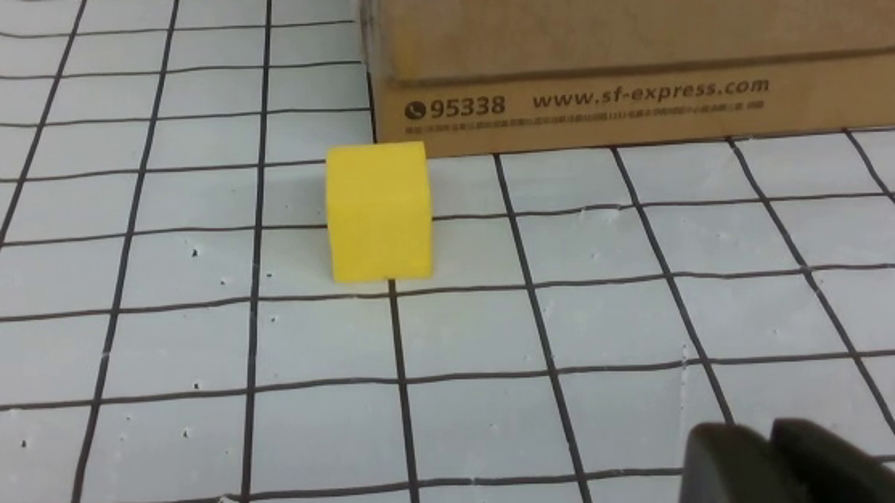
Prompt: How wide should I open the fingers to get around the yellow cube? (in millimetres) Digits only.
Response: 36

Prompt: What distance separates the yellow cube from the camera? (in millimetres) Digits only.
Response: 330

